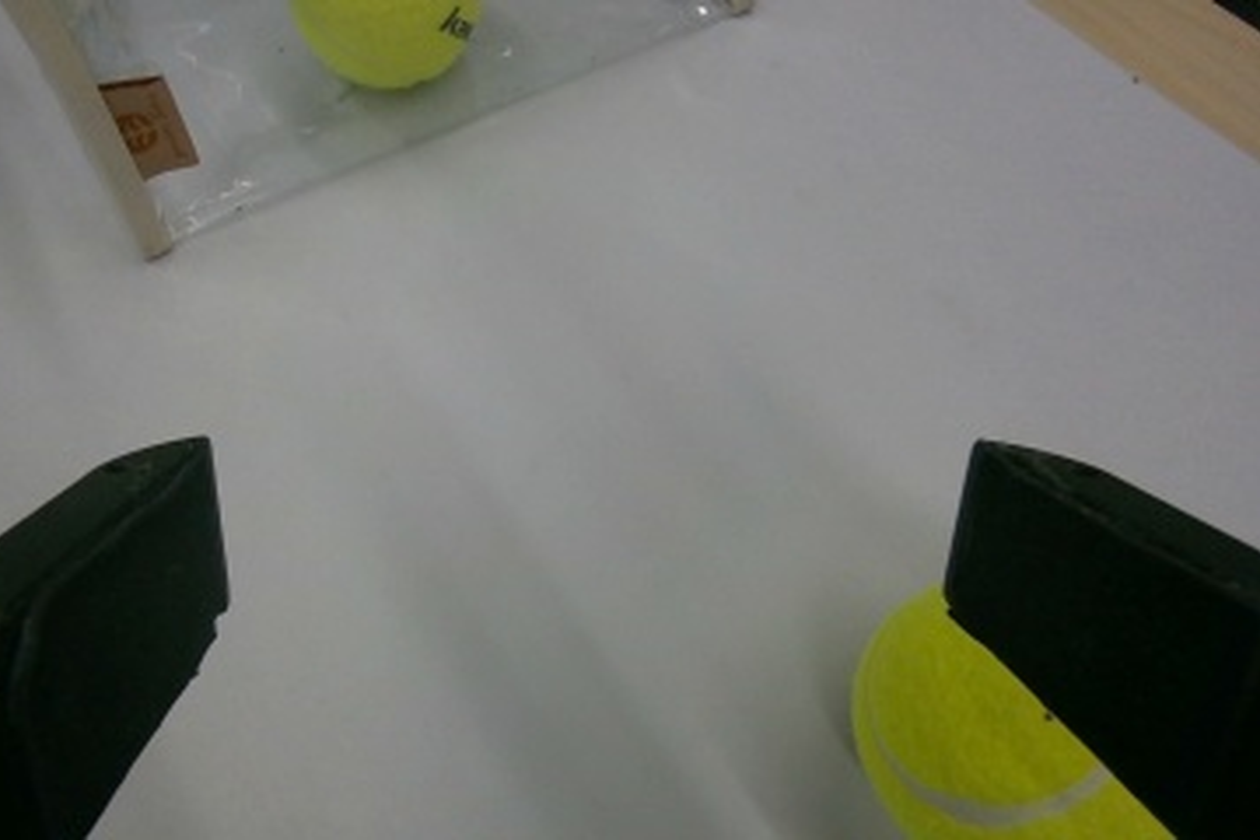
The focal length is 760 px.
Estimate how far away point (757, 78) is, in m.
0.286
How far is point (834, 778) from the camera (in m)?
0.185
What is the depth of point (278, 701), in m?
0.194
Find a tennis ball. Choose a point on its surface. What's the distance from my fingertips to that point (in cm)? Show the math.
Where the fingertips would meet: at (580, 463), depth ≈ 11.2 cm
Tennis ball: at (390, 43), depth ≈ 24.7 cm
Ahead = object depth - fingertip depth = 24.7 - 11.2 = 13.5 cm
Right of the fingertips ≈ -5.1 cm
Down from the fingertips ≈ -12.9 cm
Straight-line distance = sqrt(ahead^2 + right^2 + down^2) = sqrt(13.5^2 + (-5.1)^2 + (-12.9)^2) = 19.4 cm
